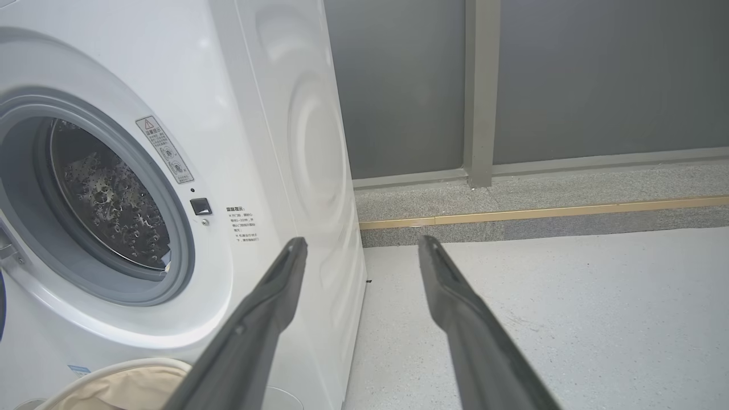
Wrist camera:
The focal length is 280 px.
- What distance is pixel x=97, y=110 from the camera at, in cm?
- 31.4cm
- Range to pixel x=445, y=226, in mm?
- 992mm
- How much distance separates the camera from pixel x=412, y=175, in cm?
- 119.8cm
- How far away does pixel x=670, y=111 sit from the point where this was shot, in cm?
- 97.7cm
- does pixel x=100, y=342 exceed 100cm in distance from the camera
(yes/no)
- no
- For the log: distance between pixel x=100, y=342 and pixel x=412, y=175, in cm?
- 105.7cm
